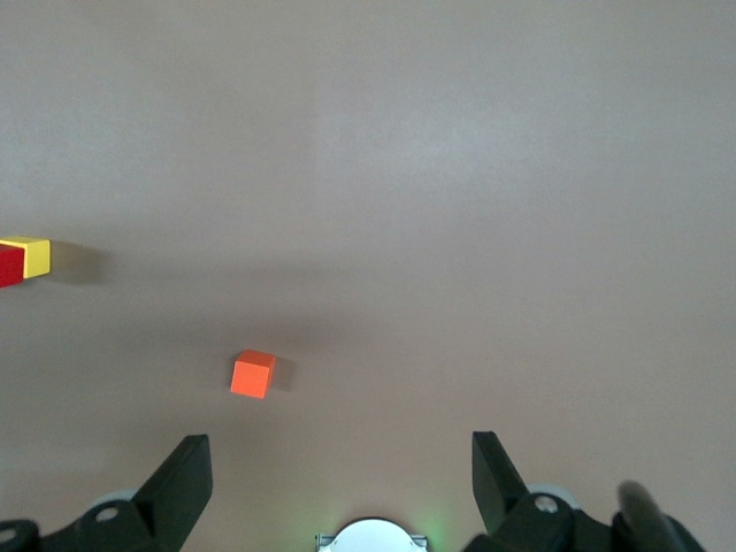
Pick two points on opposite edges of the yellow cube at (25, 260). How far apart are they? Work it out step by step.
Physical size ~ 5.8 cm
Endpoints: (25, 237), (25, 277)
Apparent size = 277 - 237 = 40 px
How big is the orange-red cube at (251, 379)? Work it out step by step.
Physical size ~ 6.3 cm
Endpoints: (248, 395), (257, 352)
Apparent size = sqrt((257 - 248)**2 + (395 - 352)**2) = 44 px
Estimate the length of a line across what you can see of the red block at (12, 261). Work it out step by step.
Physical size ~ 5.0 cm
Endpoints: (12, 247), (12, 284)
Apparent size = 284 - 247 = 37 px
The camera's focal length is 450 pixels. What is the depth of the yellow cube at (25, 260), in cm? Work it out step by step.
Distance from the camera = focal length * physical size / apparent size = 450 * 5.8 / 40 = 65.2 cm
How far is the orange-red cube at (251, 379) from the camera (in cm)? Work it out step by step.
Distance from the camera = focal length * physical size / apparent size = 450 * 6.3 / 44 = 64.4 cm
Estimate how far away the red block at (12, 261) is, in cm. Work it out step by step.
Distance from the camera = focal length * physical size / apparent size = 450 * 5.0 / 37 = 60.8 cm
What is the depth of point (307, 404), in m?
0.701
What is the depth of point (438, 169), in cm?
63.6
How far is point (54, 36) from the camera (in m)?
0.598
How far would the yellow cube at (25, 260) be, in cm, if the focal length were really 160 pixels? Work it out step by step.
Distance from the camera = focal length * physical size / apparent size = 160 * 5.8 / 40 = 23.2 cm
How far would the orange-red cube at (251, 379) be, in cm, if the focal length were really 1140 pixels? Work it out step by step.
Distance from the camera = focal length * physical size / apparent size = 1140 * 6.3 / 44 = 163.2 cm
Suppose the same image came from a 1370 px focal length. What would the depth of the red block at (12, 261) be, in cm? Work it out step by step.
Distance from the camera = focal length * physical size / apparent size = 1370 * 5.0 / 37 = 185.1 cm
